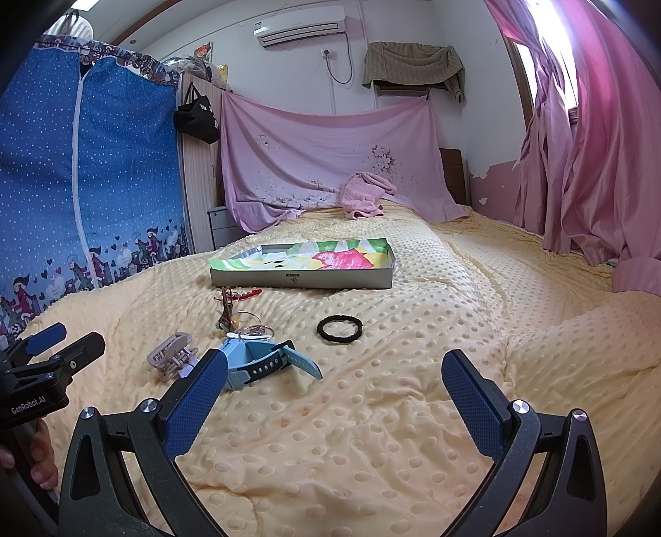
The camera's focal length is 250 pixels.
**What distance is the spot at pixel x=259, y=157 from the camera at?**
169.8 centimeters.

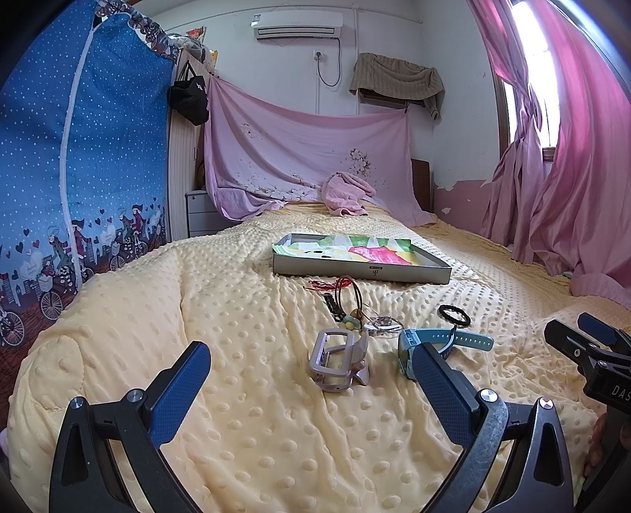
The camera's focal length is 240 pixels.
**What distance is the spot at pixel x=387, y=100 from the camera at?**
162.9 centimeters.

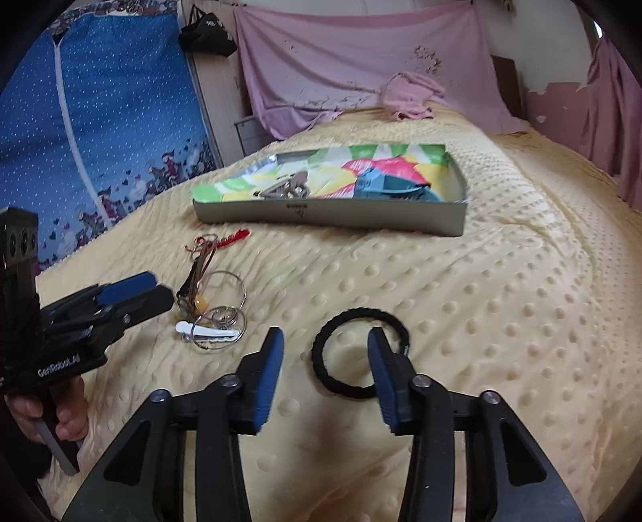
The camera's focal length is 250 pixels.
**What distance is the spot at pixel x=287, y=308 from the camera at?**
16.8 centimeters.

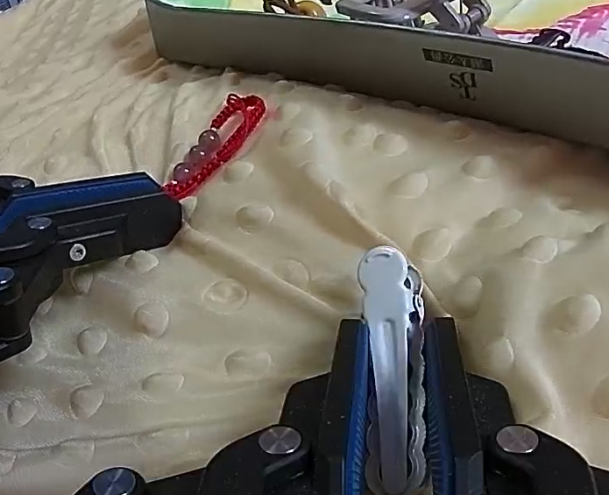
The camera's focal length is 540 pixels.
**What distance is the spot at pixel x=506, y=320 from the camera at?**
10.8 centimeters.

